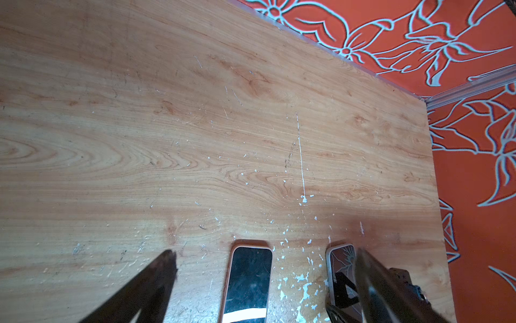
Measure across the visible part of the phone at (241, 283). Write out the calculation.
True size: about 7.4 cm
Opposite edges: (225, 282), (269, 287)
Apparent size = sqrt((269 - 225)^2 + (287 - 282)^2) = 44 px
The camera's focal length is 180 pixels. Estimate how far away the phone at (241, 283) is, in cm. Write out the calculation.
Depth = focal length * true size / apparent size = 180 * 7.4 / 44 = 30.3 cm
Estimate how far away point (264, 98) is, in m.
0.372
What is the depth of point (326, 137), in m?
0.429
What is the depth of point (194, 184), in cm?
29.0
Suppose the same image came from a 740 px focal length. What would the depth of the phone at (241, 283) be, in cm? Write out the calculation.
Depth = focal length * true size / apparent size = 740 * 7.4 / 44 = 124.5 cm
